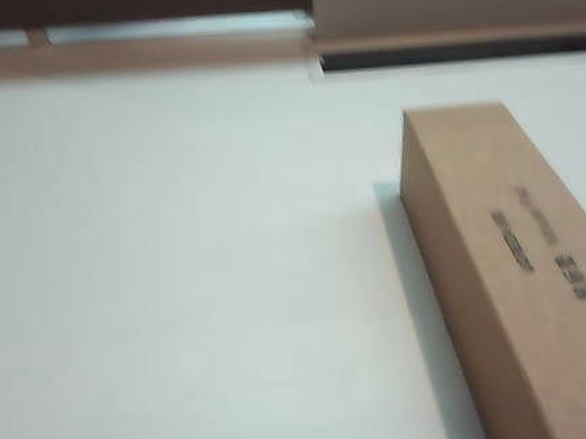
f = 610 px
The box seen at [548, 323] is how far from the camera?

Approx. 24.3 cm.

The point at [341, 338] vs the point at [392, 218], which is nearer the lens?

The point at [341, 338].

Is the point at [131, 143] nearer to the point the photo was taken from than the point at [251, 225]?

No.

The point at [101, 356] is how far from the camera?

Approx. 32.9 cm.

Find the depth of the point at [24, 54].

Approx. 70.2 cm.

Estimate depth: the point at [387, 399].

Approx. 29.6 cm.

